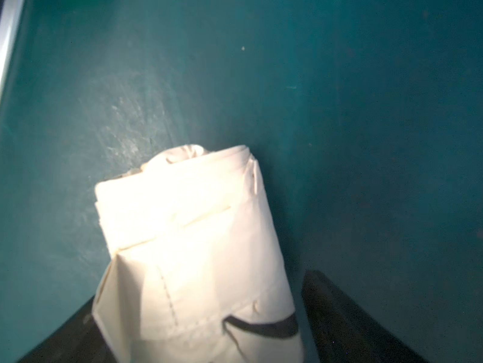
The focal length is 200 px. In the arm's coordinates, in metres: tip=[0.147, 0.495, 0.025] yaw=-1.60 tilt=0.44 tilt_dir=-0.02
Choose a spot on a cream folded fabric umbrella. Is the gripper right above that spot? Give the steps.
Cream folded fabric umbrella: pixel (186, 226)
Spot straight below the gripper: (216, 289)
Error right in the image ≈ -0.010 m
Error up in the image ≈ 0.036 m
Image right, in the arm's axes = (cos(yaw), sin(yaw)) = (cos(-1.60), sin(-1.60)) = (-0.029, -1.000)
Image up, in the arm's axes = (-sin(yaw), cos(yaw)) = (1.000, -0.029)
Move = error right × image right + error up × image up = -0.010 × (-0.029, -1.000) + 0.036 × (1.000, -0.029) = (0.036, 0.009) m
Goal = tip + move = (0.147, 0.495) + (0.036, 0.009) = (0.183, 0.504) m
Length of the move = √(0.036² + 0.009²) = 0.037 m
Lined up (within 0.02 m)? 0.037 ≥ 0.02, so no
